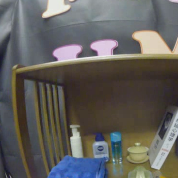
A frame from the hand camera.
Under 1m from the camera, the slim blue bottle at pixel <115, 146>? Yes
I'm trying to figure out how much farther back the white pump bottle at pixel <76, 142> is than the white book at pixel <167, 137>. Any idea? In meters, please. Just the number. 0.137
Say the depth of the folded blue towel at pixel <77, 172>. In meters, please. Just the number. 0.390
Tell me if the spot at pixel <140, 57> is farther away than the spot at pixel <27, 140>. No
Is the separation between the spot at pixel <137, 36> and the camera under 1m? Yes
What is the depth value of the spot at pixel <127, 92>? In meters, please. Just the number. 0.667
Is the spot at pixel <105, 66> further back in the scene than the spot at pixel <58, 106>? No
